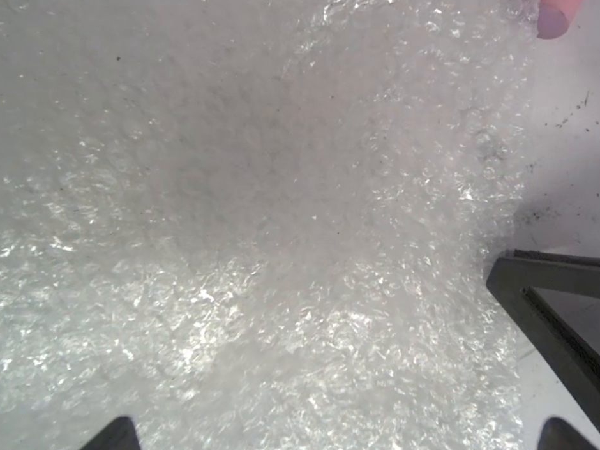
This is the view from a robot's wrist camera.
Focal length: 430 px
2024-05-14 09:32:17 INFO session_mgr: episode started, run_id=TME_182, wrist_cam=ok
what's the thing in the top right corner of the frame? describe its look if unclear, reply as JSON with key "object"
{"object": "pink rounded object, partly out of frame"}
Estimate how far pixel [169, 340] lies from the wrap near [205, 152] in the physical scene. Round it.
~3 in
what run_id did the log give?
The run_id in the log is TME_182.
Let me check the distance from pixel [339, 244] to pixel [26, 424]. Round it.
~5 in
Camera-to-wrap near [205, 152] range? Round it.
~7 in
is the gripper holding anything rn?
nothing visible between the fingers
Need depth of pixel [70, 357] from the camera. Round it.
~7 in
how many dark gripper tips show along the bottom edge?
two
